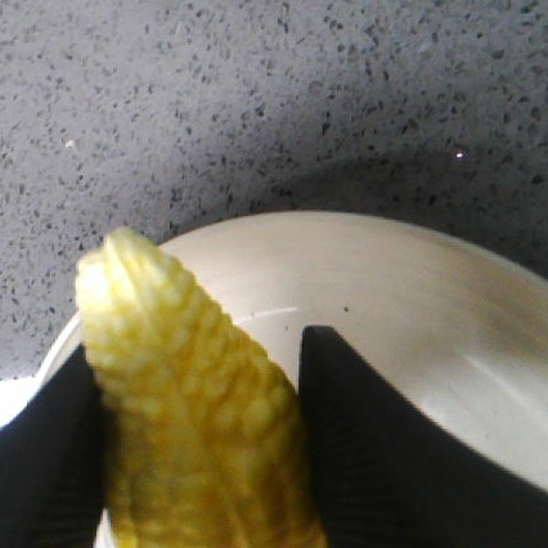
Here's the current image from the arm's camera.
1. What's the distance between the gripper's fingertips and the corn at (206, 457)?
Measured at the fingertips, my distance to the corn at (206, 457) is 2.6 centimeters.
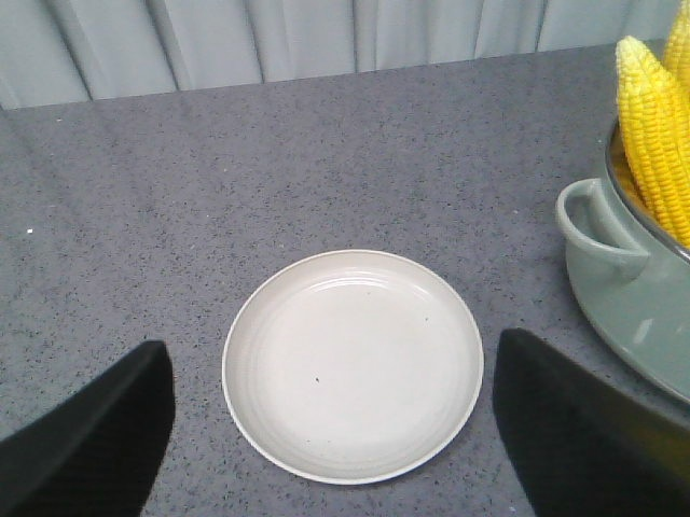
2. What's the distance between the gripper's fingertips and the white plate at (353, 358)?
Measured at the fingertips, my distance to the white plate at (353, 358) is 30.4 centimeters.
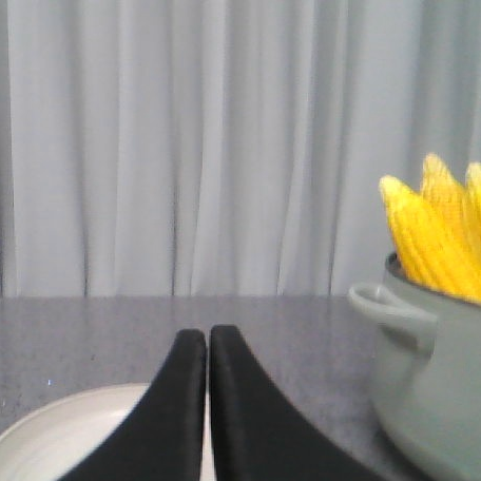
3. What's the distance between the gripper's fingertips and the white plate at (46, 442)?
Measured at the fingertips, my distance to the white plate at (46, 442) is 29.4 centimeters.
